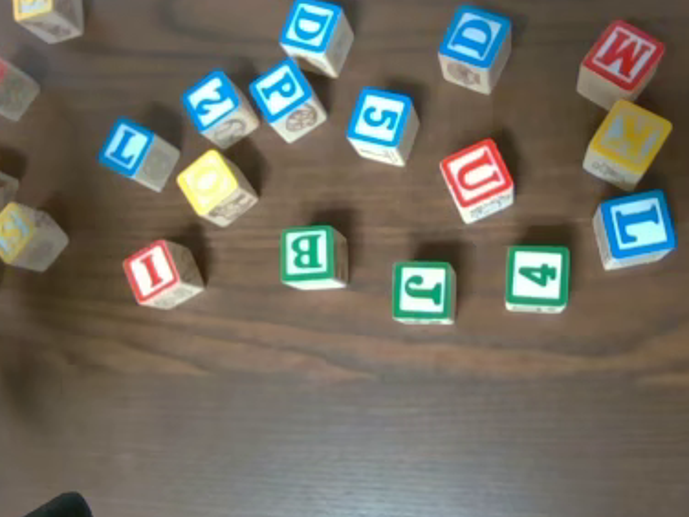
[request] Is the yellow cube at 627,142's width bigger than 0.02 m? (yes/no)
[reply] yes
